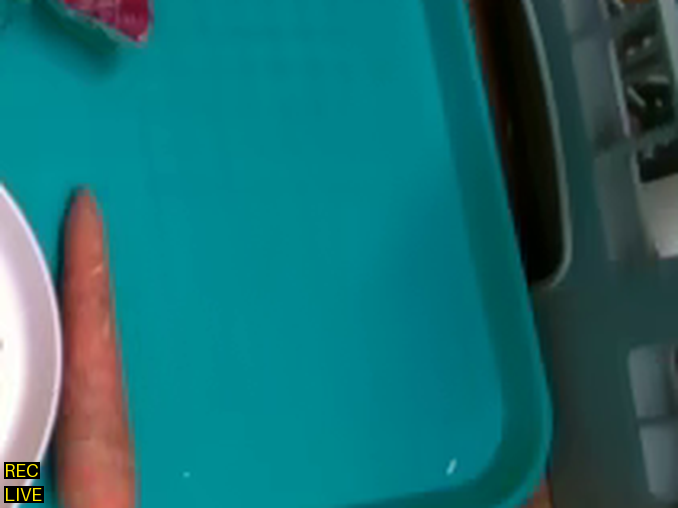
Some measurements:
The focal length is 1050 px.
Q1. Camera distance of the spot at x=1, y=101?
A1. 397 millimetres

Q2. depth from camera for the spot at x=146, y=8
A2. 401 millimetres

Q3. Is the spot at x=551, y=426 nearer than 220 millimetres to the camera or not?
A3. no

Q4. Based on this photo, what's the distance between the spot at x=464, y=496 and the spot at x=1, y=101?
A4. 256 millimetres

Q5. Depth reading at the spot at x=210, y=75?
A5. 450 millimetres

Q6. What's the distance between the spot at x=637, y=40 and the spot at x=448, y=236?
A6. 118 millimetres

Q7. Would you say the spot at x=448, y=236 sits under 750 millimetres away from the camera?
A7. yes

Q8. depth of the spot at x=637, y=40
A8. 476 millimetres

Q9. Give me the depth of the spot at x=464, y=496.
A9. 469 millimetres

